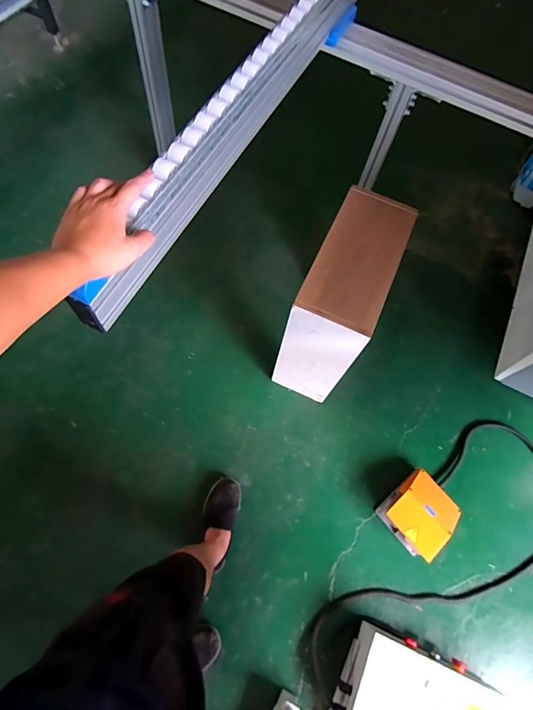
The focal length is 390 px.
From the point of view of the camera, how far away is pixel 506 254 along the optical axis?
1632mm

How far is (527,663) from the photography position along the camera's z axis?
3.395ft

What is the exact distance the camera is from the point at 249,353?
1396mm

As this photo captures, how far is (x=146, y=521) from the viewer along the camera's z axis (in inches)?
46.41

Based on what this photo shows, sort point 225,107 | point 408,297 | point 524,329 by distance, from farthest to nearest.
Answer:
point 408,297 → point 524,329 → point 225,107

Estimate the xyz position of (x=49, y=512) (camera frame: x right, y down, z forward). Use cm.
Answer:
(-65.1, 47.2, 117.5)

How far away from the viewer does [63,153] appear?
167.3 cm

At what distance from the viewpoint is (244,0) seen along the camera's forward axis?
41.60 inches

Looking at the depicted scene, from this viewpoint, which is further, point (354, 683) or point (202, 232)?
point (202, 232)

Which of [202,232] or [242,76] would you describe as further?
[202,232]

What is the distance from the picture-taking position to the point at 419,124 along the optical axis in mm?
1619

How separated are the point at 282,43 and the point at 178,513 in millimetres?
1177

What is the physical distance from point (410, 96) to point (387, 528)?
1.170 m

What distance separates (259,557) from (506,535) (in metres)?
0.740

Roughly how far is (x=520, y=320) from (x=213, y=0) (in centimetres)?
128.7

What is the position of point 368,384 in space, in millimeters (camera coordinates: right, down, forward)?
(356, 102, 1368)

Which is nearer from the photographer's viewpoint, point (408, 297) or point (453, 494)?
point (453, 494)

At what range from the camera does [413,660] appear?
37.87 inches

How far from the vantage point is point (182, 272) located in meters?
1.533

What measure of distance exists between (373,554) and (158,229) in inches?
42.58

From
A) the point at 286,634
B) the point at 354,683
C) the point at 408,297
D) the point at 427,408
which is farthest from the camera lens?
the point at 408,297

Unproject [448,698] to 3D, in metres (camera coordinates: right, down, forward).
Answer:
(0.424, 0.802, 0.917)

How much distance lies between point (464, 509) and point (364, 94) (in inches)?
59.02
